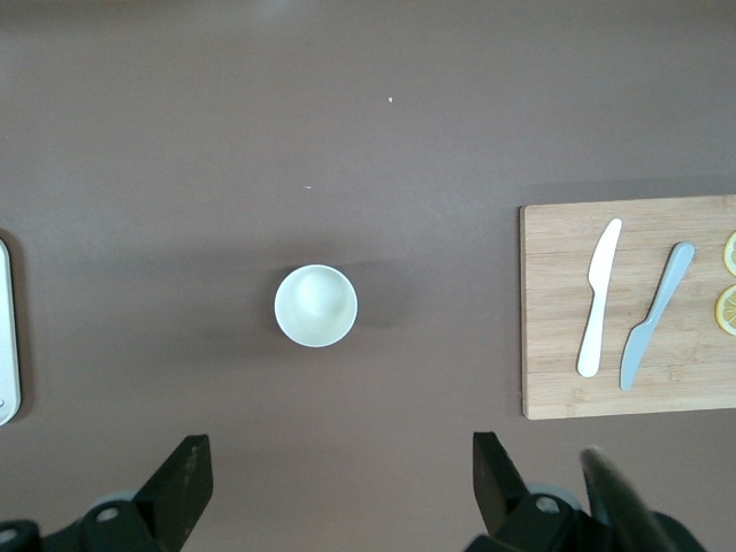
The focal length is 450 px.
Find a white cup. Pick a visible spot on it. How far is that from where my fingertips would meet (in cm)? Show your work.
Where the fingertips would meet: pixel (341, 439), depth ≈ 16.4 cm
White cup: pixel (315, 305), depth ≈ 49.0 cm
Forward = object depth - fingertip depth = 49.0 - 16.4 = 32.6 cm
Right of the fingertips ≈ -5.0 cm
Down from the fingertips ≈ -3.0 cm
Straight-line distance = sqrt(forward^2 + right^2 + down^2) = sqrt(32.6^2 + (-5.0)^2 + (-3.0)^2) = 33.1 cm
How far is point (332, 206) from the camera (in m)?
0.482
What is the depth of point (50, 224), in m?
0.475
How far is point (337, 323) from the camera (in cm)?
45.6
